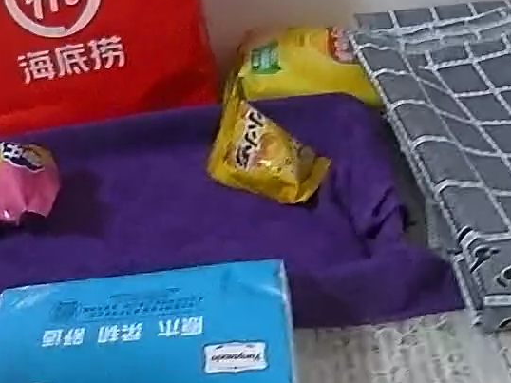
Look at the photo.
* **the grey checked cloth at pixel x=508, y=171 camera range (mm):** 366
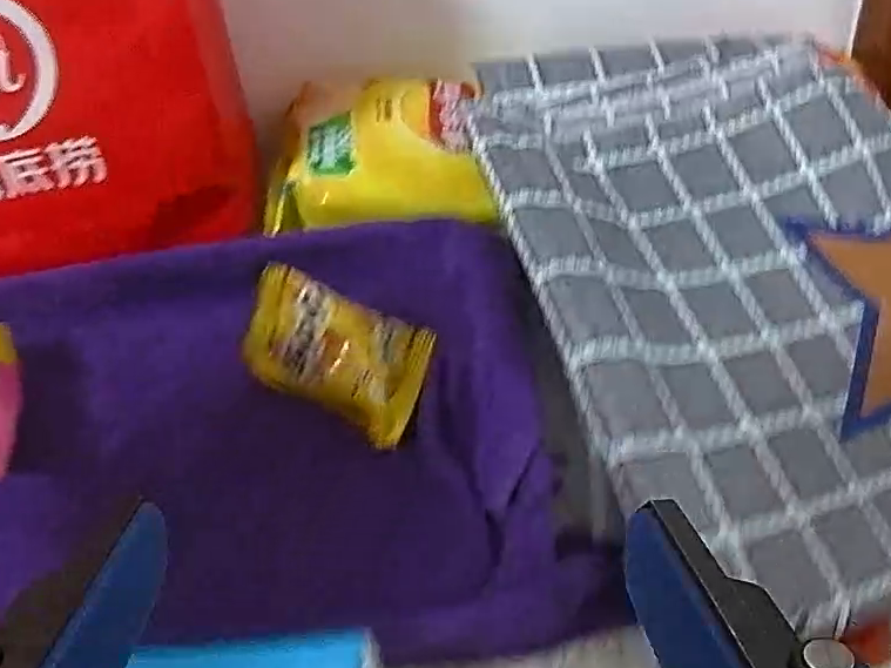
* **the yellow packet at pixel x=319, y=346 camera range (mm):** 303
